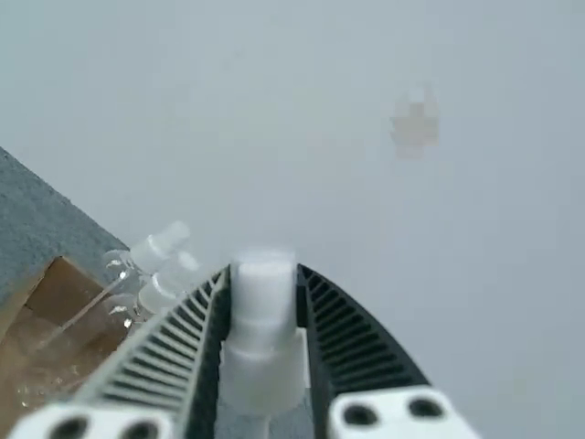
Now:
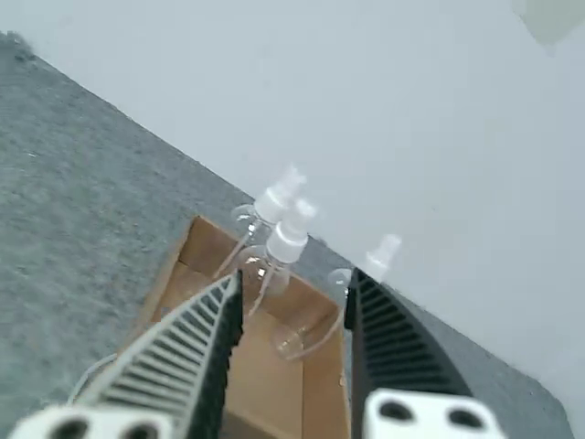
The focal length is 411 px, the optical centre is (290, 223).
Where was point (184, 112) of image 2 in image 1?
[63, 144]
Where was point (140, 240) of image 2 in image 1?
out of view
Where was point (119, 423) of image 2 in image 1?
on the gripper
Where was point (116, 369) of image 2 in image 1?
on the gripper
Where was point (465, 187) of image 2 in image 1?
hidden
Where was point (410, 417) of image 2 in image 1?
on the gripper
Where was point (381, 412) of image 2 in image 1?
on the gripper
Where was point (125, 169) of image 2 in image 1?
out of view
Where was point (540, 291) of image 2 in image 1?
hidden
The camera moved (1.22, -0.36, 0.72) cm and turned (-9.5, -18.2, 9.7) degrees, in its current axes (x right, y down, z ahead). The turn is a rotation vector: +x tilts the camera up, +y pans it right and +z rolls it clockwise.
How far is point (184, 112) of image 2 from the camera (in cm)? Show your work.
Same point in image 1: (63, 144)
Lens distortion: small
Without the rotation = (63, 144) rotated by (9.5, 18.2, -9.7) degrees = (193, 110)
Shift in x = 193 − 184 = 9 px, too small to triangulate
Depth ≈ 58.1 cm
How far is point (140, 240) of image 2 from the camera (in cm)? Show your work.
Same point in image 1: out of view, so can't triangulate
Depth ≈ 42.9 cm
